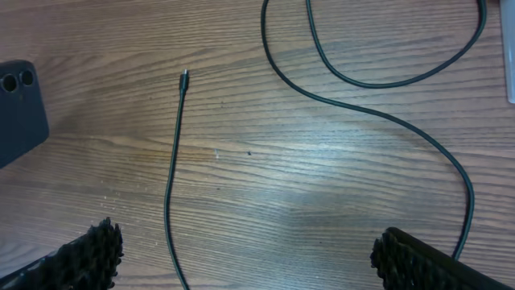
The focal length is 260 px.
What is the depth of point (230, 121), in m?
0.32
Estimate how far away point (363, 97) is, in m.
0.28
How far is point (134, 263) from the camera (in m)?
0.33
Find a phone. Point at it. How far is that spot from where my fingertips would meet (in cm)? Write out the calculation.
Where the fingertips would meet: pixel (254, 239), depth ~ 9.5 cm
Phone: pixel (24, 123), depth ~ 22.6 cm
Ahead = object depth - fingertip depth = 22.6 - 9.5 = 13.1 cm
Right of the fingertips ~ -20.1 cm
Down from the fingertips ~ -5.2 cm
Straight-line distance = sqrt(ahead**2 + right**2 + down**2) = sqrt(13.1**2 + (-20.1)**2 + (-5.2)**2) = 24.5 cm
